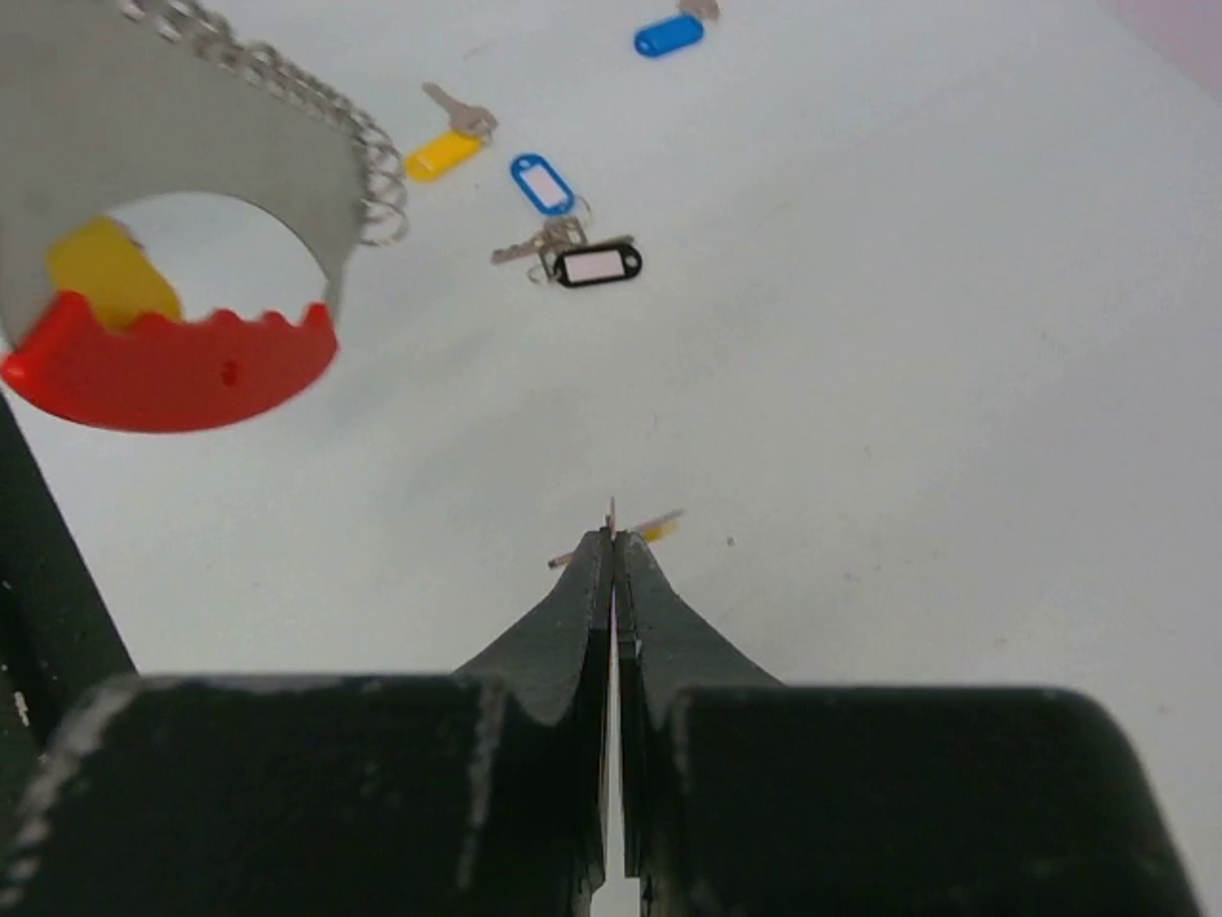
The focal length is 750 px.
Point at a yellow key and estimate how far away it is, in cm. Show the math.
Location: (451, 148)
Endpoints: (407, 175), (472, 138)
Size in the image = √((472 - 407)² + (175 - 138)²) = 75 px
True size ≈ 4.4 cm
Distance = focal length × true size / size in the image = 750 × 4.4 / 75 = 44.0 cm
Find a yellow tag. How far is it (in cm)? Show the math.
Location: (96, 262)
Endpoints: (90, 303), (145, 259)
Size in the image = √((145 - 90)² + (303 - 259)²) = 70 px
True size ≈ 1.4 cm
Distance = focal length × true size / size in the image = 750 × 1.4 / 70 = 15.0 cm
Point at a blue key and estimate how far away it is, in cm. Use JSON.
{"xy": [659, 39], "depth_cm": 46.4}
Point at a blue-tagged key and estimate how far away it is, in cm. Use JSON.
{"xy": [541, 182], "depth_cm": 41.9}
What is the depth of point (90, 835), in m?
0.030
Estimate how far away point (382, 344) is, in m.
0.378
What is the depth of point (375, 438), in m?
0.359
